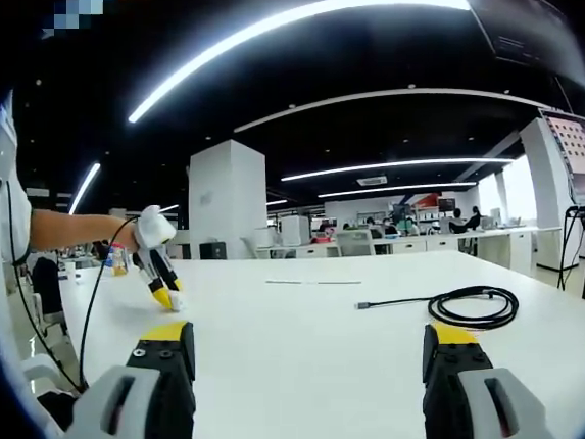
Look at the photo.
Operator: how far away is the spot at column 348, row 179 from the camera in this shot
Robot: ~5.32 m
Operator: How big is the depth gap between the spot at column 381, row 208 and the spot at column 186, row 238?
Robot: ~1.45 m
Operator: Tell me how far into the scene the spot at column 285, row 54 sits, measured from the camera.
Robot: ~1.90 m
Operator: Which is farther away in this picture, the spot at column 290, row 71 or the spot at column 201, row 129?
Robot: the spot at column 201, row 129
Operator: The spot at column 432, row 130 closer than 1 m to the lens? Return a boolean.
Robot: false
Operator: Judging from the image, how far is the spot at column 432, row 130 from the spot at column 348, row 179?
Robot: ~2.51 m
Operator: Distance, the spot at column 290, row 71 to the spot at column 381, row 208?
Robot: ~4.20 m
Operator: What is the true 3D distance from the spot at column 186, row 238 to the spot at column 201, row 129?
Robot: ~2.07 m
